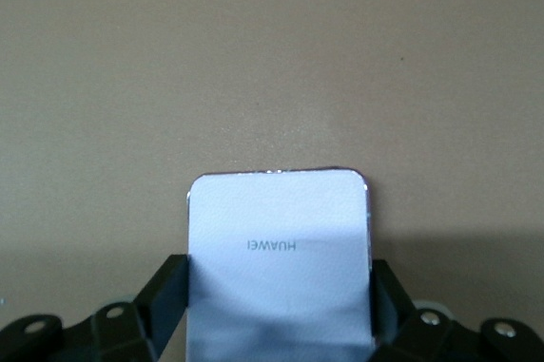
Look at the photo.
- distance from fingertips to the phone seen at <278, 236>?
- Around 3.1 cm.
